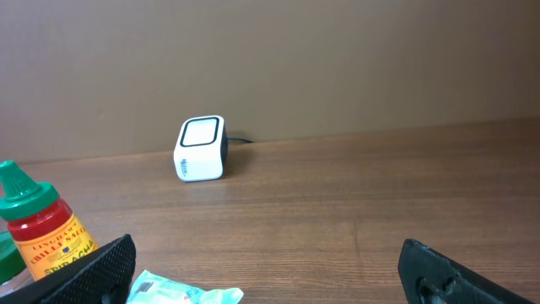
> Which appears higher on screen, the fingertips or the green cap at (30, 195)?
In the image, the green cap at (30, 195) appears higher than the fingertips.
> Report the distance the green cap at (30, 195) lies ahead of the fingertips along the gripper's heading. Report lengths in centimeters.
The green cap at (30, 195) lies ahead of the gripper tips, along the gripper axis, by 11.8 cm.
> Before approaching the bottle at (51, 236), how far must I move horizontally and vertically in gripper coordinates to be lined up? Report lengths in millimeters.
Aligning the claw with the bottle at (51, 236) in the gripper frame takes 187 mm to the left and 94 mm down.
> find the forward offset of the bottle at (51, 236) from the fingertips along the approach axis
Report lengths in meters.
Along the tool axis, the bottle at (51, 236) sits beyond the tool tip by 0.109 m.
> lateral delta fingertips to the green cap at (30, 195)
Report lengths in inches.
Lining my fingers up with the green cap at (30, 195) takes a sideways move of 7.8 in to the left.
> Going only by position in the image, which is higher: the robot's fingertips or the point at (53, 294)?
In the image, the robot's fingertips appear higher than the point at (53, 294).
